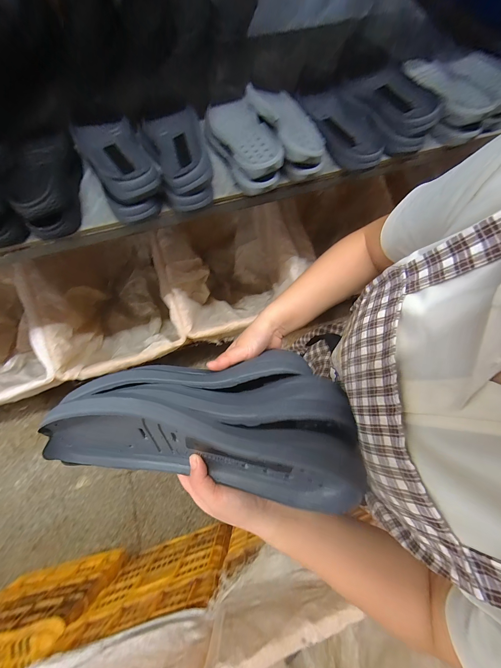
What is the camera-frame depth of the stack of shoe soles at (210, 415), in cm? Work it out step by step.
Edges: (45, 417), (366, 478)
Real size parallel to the image plane ≈ 34.1 cm
Size in pixels = √((366 − 45)² + (478 − 417)²) = 327 px
Focal length ≈ 250 px
Distance = focal length × real size / size in pixels = 250 × 34.1 / 327 = 26.1 cm
